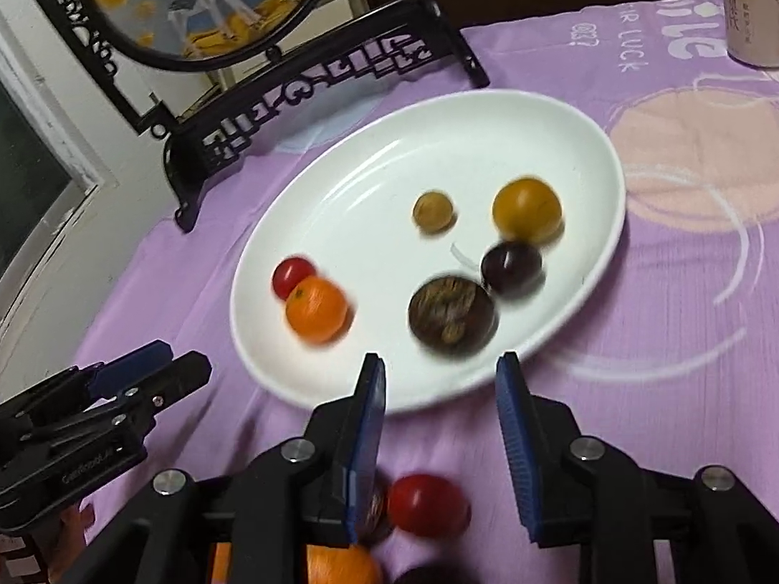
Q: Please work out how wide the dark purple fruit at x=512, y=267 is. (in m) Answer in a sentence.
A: Edge to edge, the dark purple fruit at x=512, y=267 spans 0.029 metres.
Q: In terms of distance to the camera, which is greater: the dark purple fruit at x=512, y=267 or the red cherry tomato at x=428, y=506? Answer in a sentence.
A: From the camera's viewpoint, the farther of the dark purple fruit at x=512, y=267 and the red cherry tomato at x=428, y=506 is the dark purple fruit.
